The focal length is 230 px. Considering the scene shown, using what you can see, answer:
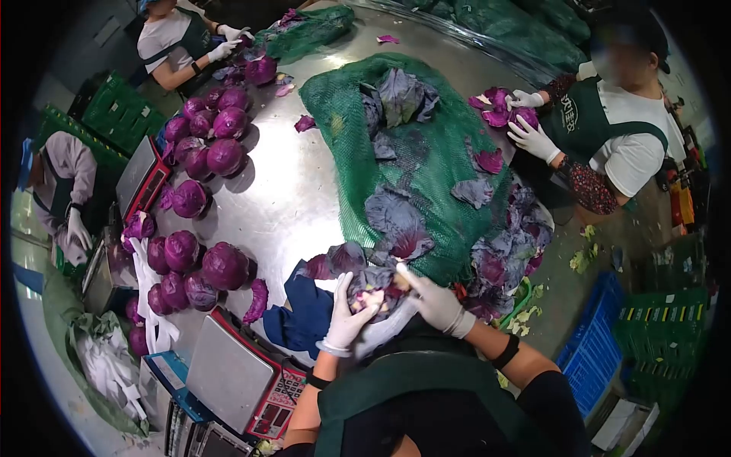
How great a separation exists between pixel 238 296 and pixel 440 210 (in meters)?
0.579

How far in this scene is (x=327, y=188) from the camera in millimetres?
603

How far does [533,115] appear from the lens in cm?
50.7

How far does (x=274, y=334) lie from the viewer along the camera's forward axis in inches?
19.25

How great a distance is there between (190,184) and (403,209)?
23.36 inches

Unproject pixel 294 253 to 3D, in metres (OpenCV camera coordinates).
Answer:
(-0.186, 0.071, 0.563)

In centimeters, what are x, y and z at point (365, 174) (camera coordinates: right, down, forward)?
(-0.6, -12.3, 55.5)

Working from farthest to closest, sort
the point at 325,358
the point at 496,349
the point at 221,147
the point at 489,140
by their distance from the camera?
the point at 489,140
the point at 221,147
the point at 325,358
the point at 496,349

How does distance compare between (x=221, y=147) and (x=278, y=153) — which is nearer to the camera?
(x=221, y=147)

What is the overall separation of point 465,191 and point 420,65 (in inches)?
17.14

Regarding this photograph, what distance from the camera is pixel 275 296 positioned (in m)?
0.544

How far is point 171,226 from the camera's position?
0.618 m

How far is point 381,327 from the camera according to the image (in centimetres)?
52.1

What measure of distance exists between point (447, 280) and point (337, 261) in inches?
10.62

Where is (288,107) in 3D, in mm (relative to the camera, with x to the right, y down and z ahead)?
(-265, -393, 675)

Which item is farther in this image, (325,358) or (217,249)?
(217,249)

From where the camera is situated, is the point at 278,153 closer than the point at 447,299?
No

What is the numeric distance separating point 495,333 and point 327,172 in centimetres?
55.1

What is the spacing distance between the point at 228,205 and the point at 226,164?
0.125 m

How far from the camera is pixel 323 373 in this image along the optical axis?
361 mm

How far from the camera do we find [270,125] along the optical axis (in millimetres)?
658

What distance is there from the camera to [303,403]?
12.59 inches

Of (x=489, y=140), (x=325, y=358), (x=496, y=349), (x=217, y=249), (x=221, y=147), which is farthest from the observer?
(x=489, y=140)
